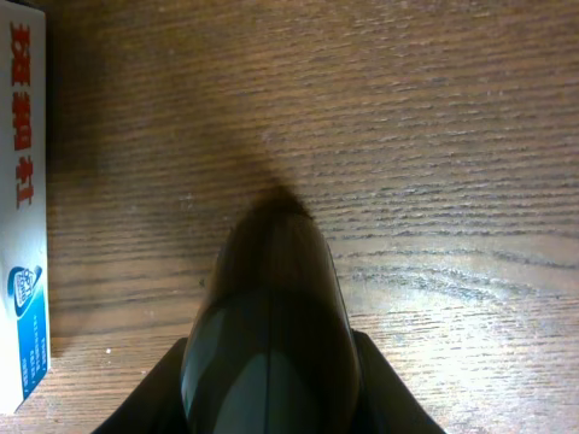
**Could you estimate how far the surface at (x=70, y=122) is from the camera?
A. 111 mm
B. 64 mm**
A. 111 mm

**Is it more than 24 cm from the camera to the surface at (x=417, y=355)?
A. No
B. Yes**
A. No

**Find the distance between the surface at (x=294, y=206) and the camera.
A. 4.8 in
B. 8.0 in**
A. 4.8 in

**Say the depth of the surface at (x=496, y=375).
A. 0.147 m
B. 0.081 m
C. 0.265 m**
A. 0.147 m

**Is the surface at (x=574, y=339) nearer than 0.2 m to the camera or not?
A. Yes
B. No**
A. Yes

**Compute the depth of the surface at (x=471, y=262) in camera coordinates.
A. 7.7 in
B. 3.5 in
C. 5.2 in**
C. 5.2 in

